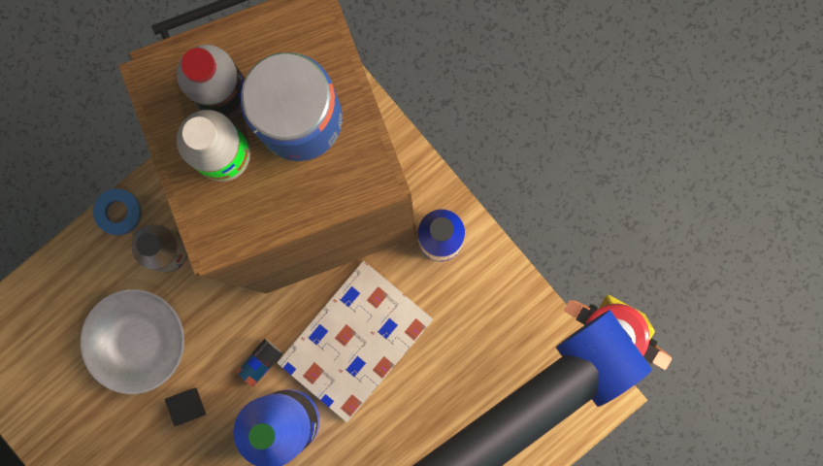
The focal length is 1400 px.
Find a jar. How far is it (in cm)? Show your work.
Position in the image: (291, 106)
Endpoints: (251, 126), (332, 86)
Apparent span = sqrt((332 - 251)^2 + (126 - 86)^2) = 90 px
Physical span: about 8.3 cm
Depth = focal length * physical span / apparent span = 1400 * 8.3 / 90 = 129.1 cm
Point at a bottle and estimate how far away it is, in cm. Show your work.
Position in the image: (211, 80)
Endpoints: (193, 102), (233, 62)
Apparent span = sqrt((233 - 193)^2 + (102 - 62)^2) = 57 px
Physical span: about 5.2 cm
Depth = focal length * physical span / apparent span = 1400 * 5.2 / 57 = 127.7 cm
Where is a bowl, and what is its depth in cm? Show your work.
Position in the image: (132, 342)
Endpoints: (132, 289), (132, 393)
Apparent span = 393 - 289 = 104 px
Physical span: about 14.3 cm
Depth = focal length * physical span / apparent span = 1400 * 14.3 / 104 = 192.5 cm
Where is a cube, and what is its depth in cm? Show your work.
Position in the image: (185, 407)
Endpoints: (170, 412), (200, 401)
Apparent span = sqrt((200 - 170)^2 + (412 - 401)^2) = 32 px
Physical span: about 4.4 cm
Depth = focal length * physical span / apparent span = 1400 * 4.4 / 32 = 192.5 cm
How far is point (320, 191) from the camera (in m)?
1.402
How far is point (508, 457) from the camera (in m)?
1.375
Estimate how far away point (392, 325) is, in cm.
193.8
